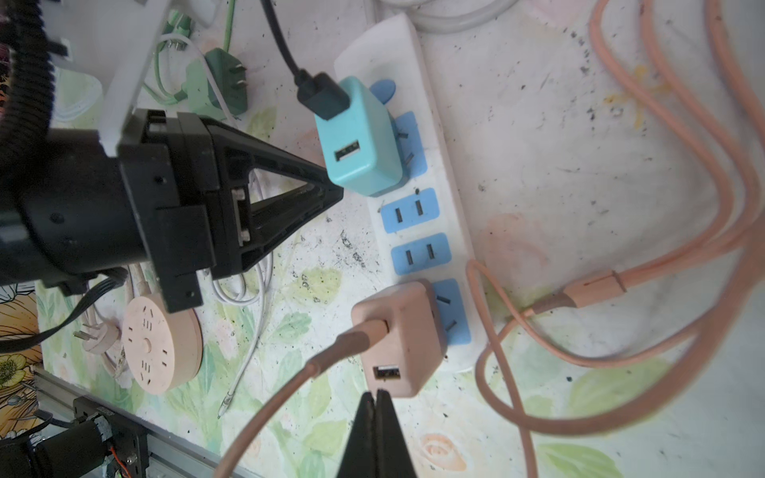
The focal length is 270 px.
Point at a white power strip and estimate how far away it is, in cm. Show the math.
Pixel: (447, 173)
Opposite edges: (368, 208), (456, 187)
Span in pixels = sqrt((456 - 368)^2 + (208 - 187)^2) = 90 px
Actual span ≈ 5.3 cm
Distance from the camera = focal length * actual span / span in pixels = 270 * 5.3 / 90 = 15.9 cm
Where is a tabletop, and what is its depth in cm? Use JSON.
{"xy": [580, 124], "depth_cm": 14.1}
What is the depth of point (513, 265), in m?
0.159
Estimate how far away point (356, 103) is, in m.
0.113
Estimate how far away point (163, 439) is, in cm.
34.5
